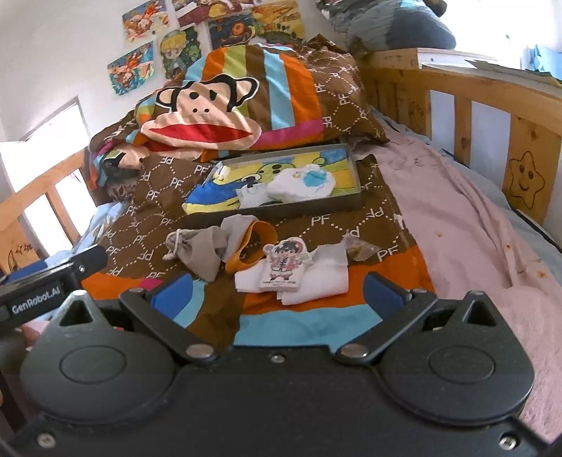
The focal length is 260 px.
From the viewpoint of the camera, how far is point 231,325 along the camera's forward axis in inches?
12.18

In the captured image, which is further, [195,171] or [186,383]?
[195,171]

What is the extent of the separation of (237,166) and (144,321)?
64.5cm

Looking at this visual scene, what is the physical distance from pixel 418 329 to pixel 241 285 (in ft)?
0.97

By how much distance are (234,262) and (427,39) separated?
1.12m

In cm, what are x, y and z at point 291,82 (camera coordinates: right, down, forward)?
(2.7, -40.9, 73.4)

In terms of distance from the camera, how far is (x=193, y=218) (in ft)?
1.66

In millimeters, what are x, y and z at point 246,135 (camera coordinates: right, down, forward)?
(-105, -225, 718)

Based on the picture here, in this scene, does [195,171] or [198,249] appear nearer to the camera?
[198,249]

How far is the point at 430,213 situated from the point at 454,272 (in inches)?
6.05

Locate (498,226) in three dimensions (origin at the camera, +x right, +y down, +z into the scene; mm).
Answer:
(352, 21, 313)

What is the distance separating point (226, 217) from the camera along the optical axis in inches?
18.56

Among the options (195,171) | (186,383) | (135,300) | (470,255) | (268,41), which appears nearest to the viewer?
(186,383)

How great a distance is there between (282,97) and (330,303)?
2.066 feet

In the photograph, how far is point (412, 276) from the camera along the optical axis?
1.015 feet

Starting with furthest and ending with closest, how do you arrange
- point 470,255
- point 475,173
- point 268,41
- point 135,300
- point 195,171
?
point 268,41
point 195,171
point 475,173
point 470,255
point 135,300

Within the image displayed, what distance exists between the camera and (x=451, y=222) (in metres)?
0.38

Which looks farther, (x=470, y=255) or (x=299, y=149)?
(x=299, y=149)

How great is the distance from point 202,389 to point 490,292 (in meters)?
0.35

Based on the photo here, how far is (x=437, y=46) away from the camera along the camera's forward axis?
0.76 m

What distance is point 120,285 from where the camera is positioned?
41.2 cm

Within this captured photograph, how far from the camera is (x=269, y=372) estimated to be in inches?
1.87

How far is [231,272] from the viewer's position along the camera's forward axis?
14.79 inches
